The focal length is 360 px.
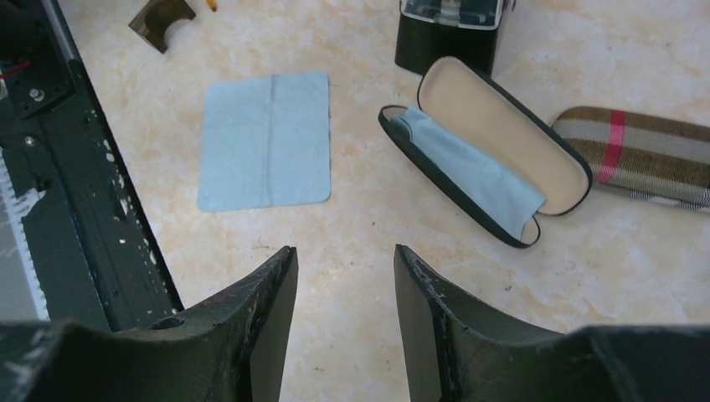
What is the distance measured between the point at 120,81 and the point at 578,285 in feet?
1.65

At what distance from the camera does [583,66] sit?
0.33 metres

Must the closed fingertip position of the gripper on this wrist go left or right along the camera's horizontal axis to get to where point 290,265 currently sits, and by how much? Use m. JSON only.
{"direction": "left", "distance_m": 0.018}

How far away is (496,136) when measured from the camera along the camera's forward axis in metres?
0.31

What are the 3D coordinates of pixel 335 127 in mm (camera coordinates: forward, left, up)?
(351, 19, 73)

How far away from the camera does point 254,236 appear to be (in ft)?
1.11

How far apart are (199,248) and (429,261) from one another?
21.5 cm

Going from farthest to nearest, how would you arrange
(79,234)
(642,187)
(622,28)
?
(79,234), (622,28), (642,187)

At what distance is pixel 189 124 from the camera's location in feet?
1.24

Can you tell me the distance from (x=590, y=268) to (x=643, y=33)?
0.726 ft

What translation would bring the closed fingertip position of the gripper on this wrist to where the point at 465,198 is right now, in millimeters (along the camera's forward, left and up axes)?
(116, -85, 25)

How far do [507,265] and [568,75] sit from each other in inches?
7.17

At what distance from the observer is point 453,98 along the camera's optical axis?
307 millimetres

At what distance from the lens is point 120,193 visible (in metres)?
0.37

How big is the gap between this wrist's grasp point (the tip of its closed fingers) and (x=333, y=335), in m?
0.18

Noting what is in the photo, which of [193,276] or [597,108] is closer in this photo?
[597,108]

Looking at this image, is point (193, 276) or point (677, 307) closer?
point (677, 307)

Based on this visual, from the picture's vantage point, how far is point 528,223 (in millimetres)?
295

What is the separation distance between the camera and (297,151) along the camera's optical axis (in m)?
0.35

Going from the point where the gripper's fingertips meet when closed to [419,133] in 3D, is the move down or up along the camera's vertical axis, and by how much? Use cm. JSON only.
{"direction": "up", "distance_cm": 8.2}

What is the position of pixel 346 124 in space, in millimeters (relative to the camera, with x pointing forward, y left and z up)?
(350, 9, 76)

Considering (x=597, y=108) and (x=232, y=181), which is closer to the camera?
(x=597, y=108)

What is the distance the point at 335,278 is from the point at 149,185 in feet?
0.71

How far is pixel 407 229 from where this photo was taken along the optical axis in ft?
1.04

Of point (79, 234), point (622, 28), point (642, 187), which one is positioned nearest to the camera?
point (642, 187)

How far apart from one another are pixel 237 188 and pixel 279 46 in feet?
0.52

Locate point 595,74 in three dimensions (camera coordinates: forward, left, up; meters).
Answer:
(0.322, -0.216, 0.116)
